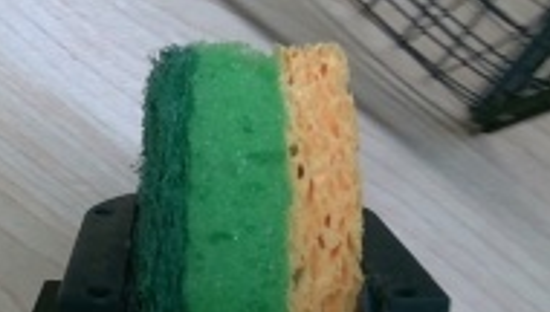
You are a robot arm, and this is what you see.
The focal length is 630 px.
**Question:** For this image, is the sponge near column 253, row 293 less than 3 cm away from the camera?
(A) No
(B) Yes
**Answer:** (A) No

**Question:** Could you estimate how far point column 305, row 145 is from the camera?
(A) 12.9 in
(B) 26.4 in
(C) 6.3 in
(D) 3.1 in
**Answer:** (D) 3.1 in

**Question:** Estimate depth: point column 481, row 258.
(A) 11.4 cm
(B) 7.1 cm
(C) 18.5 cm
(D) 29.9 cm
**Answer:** (C) 18.5 cm

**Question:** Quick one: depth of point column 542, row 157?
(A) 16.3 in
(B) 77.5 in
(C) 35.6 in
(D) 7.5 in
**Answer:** (D) 7.5 in

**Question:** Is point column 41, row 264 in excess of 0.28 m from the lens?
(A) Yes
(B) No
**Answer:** (B) No

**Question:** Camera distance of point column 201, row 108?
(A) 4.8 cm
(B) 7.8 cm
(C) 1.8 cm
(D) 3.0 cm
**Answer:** (B) 7.8 cm

